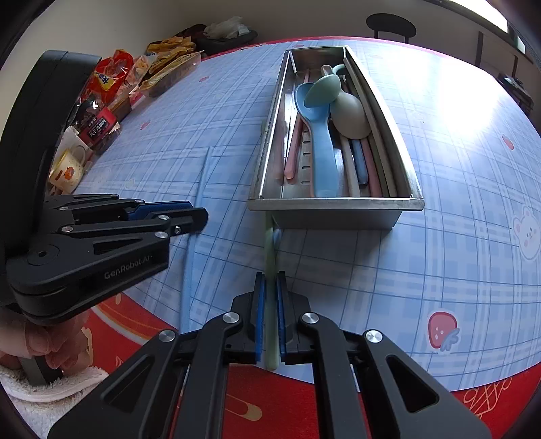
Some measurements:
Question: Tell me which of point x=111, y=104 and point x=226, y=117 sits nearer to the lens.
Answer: point x=226, y=117

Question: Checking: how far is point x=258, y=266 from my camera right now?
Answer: 13.9 centimetres

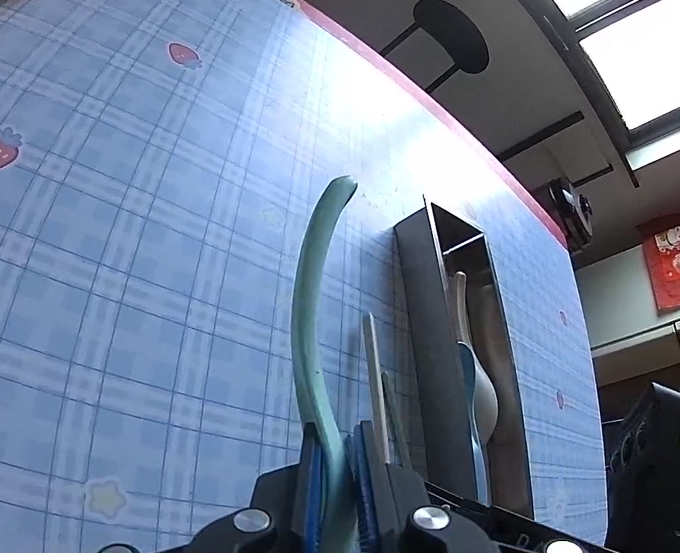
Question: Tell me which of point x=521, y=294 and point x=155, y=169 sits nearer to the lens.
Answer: point x=155, y=169

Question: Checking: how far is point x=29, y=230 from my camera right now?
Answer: 16.4 centimetres

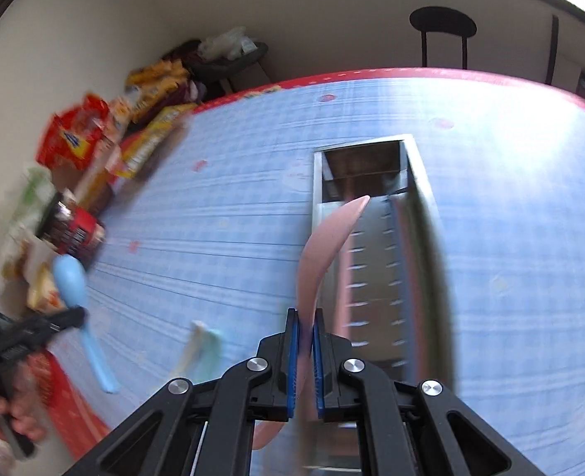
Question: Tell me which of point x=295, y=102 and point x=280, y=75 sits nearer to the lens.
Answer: point x=295, y=102

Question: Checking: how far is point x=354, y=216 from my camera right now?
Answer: 11.2 centimetres

